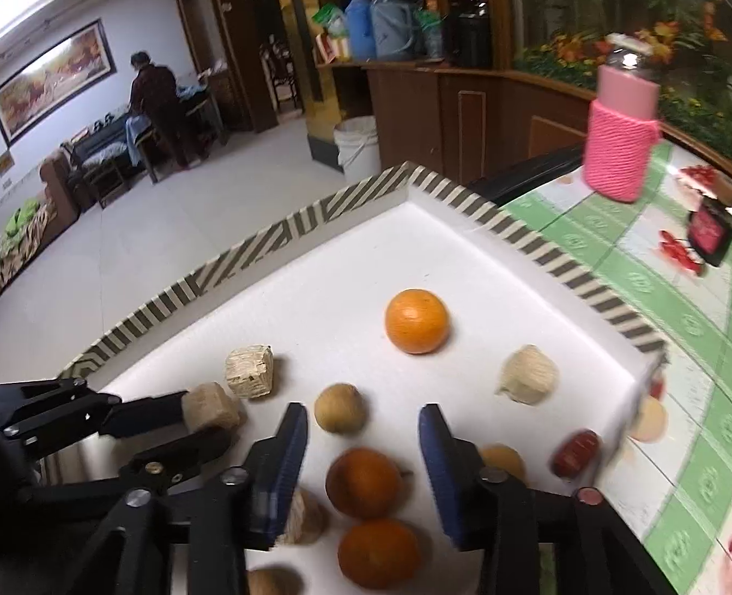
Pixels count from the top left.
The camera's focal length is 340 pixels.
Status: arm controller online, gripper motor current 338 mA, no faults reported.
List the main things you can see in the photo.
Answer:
Gripper, shallow box, round fruits, pale chunks, dark red oval item, pink bottle, tablecloth, person, framed picture, bin
What depth would a depth sensor at the camera report for the surface at column 399, row 476 in inches? Roughly is fine.
Answer:
5in
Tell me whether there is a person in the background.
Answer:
Yes, a person is standing at the far side of the room.
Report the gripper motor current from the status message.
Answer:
338 mA
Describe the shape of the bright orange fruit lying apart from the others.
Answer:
Round, like a ball
